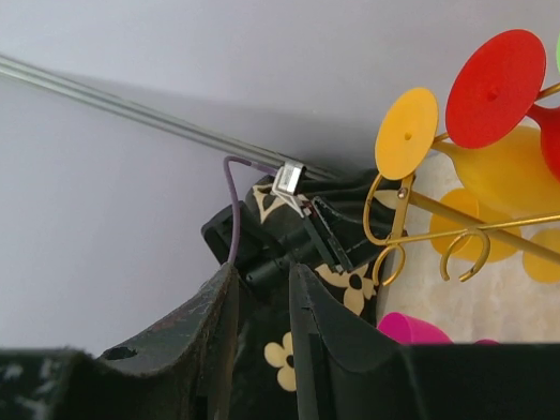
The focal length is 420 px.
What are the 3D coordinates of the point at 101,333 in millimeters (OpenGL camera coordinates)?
(-381, -264, -883)

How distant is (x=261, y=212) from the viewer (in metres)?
0.898

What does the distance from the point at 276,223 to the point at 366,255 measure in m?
0.385

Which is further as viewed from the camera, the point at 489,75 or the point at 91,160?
the point at 91,160

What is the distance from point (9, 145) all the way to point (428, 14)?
83.9cm

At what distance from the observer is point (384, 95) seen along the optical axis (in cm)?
72.4

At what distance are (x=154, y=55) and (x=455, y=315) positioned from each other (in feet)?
2.241

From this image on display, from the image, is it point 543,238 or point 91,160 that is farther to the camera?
point 91,160

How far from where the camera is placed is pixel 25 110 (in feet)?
2.925

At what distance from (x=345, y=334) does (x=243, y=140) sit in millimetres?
980

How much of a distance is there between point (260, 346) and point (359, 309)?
0.675ft

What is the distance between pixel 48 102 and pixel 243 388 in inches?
28.93

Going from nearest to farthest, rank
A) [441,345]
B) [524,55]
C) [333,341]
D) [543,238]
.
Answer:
1. [441,345]
2. [333,341]
3. [524,55]
4. [543,238]

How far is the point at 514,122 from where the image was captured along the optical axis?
0.236m

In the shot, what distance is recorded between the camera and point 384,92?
71.4 cm

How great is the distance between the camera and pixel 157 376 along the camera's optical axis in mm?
47

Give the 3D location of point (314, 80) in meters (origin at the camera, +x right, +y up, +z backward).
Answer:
(0.059, 0.223, -0.727)

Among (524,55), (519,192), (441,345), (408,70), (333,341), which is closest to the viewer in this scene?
(441,345)

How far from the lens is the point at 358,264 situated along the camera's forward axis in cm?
50.3

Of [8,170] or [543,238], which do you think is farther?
[8,170]

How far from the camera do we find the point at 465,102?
281 millimetres

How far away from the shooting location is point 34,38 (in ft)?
2.551

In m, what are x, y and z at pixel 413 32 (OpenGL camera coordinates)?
(0.181, 0.239, -0.565)
